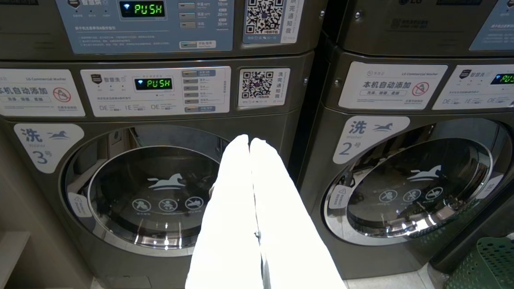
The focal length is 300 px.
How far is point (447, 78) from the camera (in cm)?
61.3
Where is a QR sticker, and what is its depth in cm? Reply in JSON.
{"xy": [263, 17], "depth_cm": 51.6}
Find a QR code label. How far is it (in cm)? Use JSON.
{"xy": [263, 81], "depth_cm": 60.4}
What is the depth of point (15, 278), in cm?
113.4
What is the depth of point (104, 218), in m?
0.882
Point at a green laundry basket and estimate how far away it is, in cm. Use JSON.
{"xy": [480, 282], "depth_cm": 104.6}
